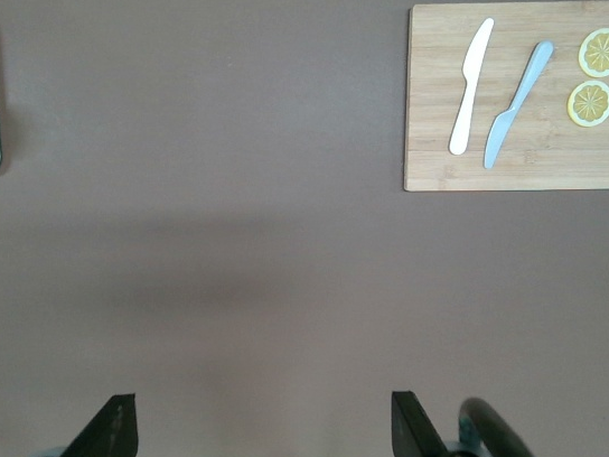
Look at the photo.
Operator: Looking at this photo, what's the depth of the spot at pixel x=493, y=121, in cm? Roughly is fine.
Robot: 59cm
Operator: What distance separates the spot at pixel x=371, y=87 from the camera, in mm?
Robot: 591mm
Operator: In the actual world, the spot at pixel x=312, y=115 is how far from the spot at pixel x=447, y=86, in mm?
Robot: 182mm
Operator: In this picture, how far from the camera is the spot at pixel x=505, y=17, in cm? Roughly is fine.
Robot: 57cm
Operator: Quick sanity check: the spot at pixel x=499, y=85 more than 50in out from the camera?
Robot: no
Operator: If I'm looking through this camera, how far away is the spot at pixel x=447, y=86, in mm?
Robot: 584mm
